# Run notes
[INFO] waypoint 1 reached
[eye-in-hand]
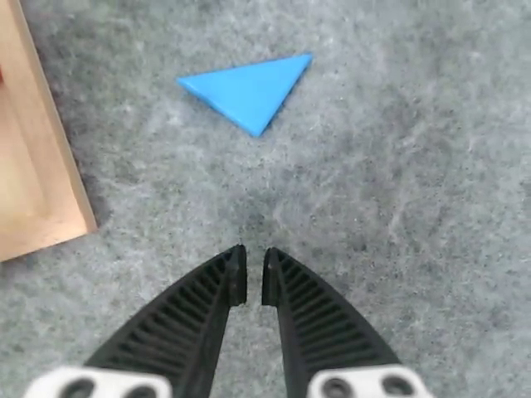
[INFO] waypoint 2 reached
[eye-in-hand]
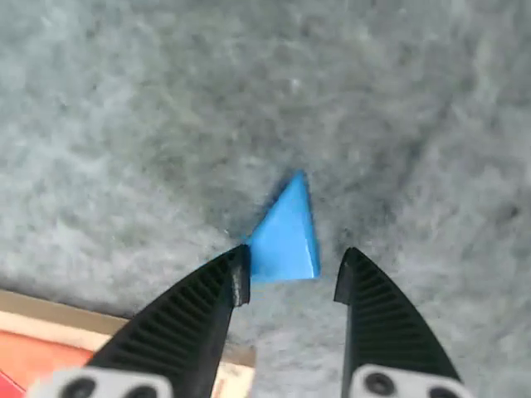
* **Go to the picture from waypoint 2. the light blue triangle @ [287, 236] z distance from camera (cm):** 11.4
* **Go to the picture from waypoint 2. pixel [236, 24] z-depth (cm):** 9.7
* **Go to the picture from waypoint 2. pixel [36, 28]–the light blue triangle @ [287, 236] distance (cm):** 8.9
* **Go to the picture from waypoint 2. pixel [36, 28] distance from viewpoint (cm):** 9.9
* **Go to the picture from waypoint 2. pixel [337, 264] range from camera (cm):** 12.7
